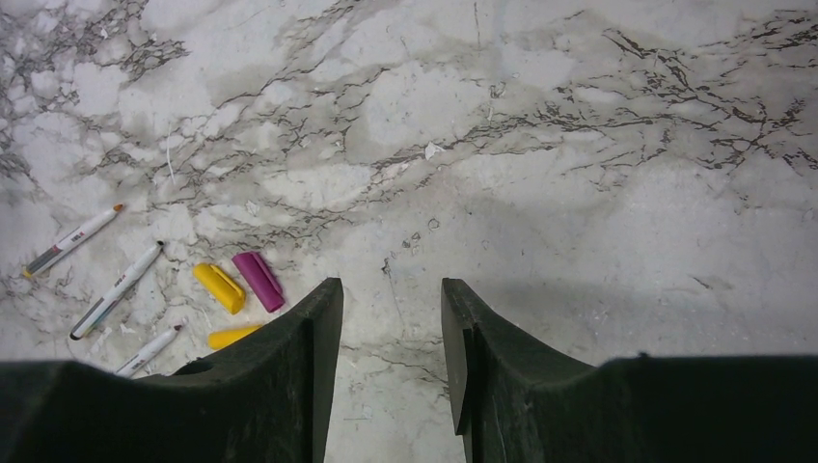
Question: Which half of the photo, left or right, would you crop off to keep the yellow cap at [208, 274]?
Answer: Right

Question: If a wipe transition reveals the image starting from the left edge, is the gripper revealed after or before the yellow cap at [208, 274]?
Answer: After

